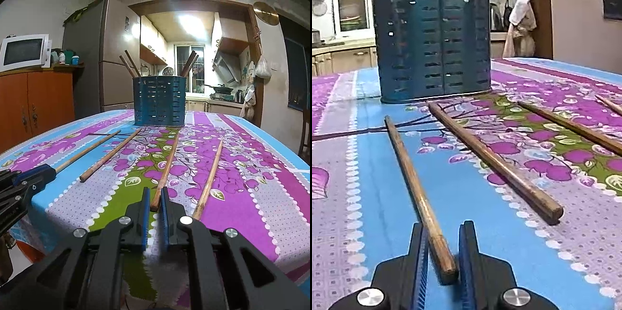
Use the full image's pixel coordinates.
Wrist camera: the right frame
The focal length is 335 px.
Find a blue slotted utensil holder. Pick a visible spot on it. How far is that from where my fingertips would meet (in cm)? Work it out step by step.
Where the fingertips would meet: at (441, 232), depth ≈ 13.1 cm
Blue slotted utensil holder: at (436, 43), depth ≈ 38.1 cm
Forward = object depth − fingertip depth = 38.1 − 13.1 = 25.0 cm
Right of the fingertips ≈ -0.6 cm
Down from the fingertips ≈ -15.6 cm
Distance = √(forward² + right² + down²) = √(25.0² + (-0.6)² + (-15.6)²) = 29.5 cm
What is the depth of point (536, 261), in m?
0.120
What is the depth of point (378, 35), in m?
0.381
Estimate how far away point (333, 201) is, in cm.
17.5
